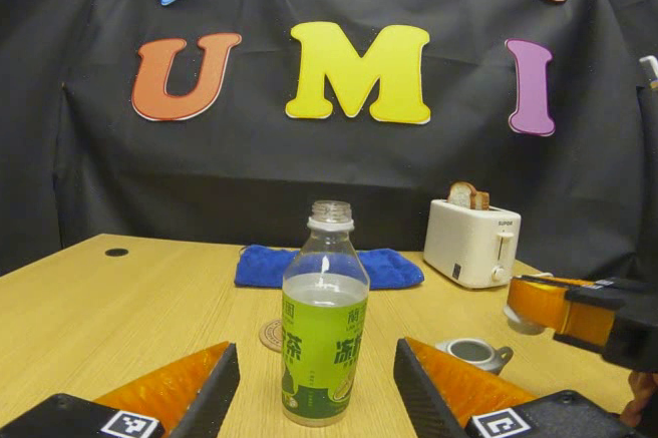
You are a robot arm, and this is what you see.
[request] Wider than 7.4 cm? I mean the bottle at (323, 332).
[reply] no
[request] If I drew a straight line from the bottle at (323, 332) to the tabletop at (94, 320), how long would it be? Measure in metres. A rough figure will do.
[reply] 0.32 m
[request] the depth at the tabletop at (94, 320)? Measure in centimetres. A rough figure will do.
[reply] 31 cm
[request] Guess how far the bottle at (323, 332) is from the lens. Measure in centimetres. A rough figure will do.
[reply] 17 cm
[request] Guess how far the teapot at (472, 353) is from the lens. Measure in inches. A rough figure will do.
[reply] 9 in
